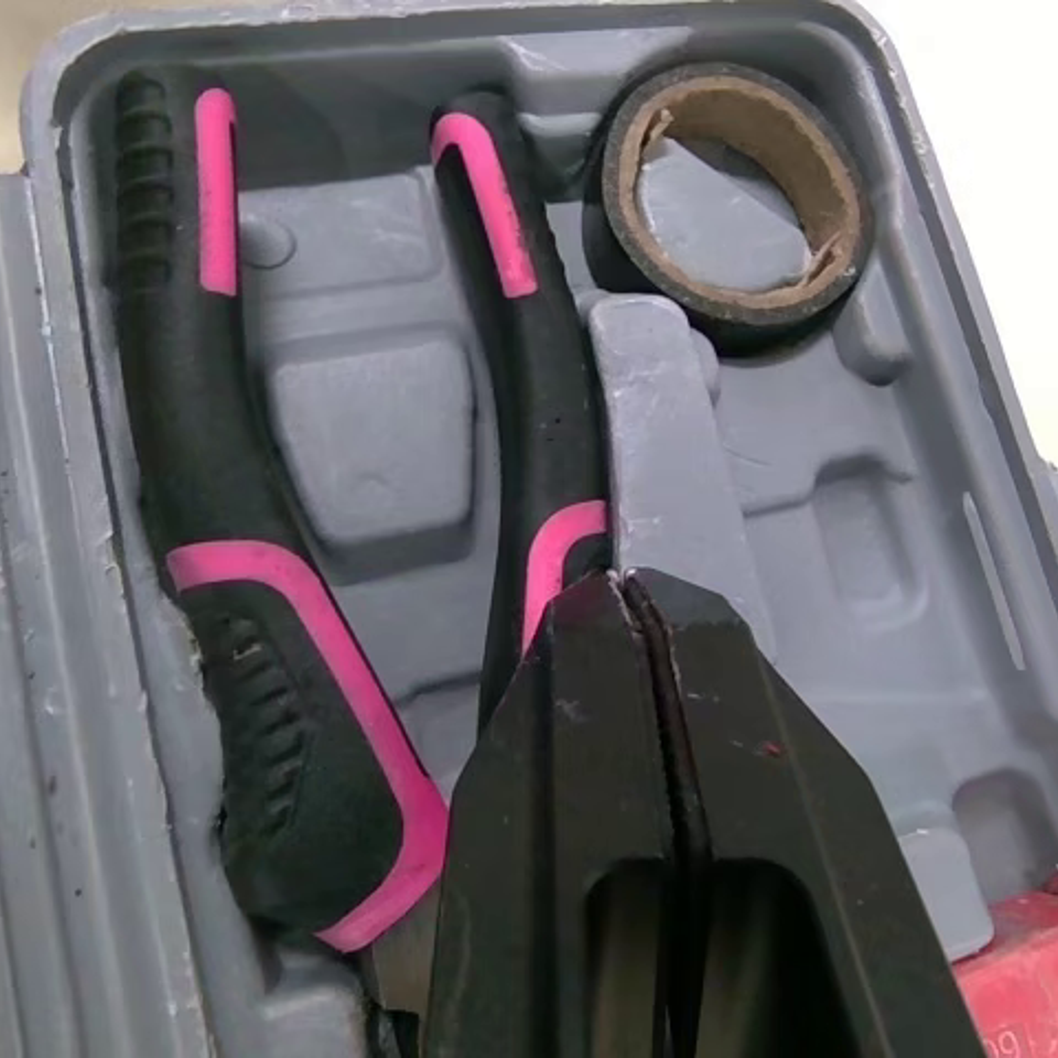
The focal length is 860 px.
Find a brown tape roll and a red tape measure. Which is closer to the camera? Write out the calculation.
Brown tape roll: at (735, 186), depth ≈ 12.9 cm
Red tape measure: at (1041, 992), depth ≈ 10.3 cm
Comparison: 10.3 < 12.9
Answer: red tape measure
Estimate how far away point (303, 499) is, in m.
0.109
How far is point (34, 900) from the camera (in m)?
0.085
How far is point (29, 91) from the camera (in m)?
0.099
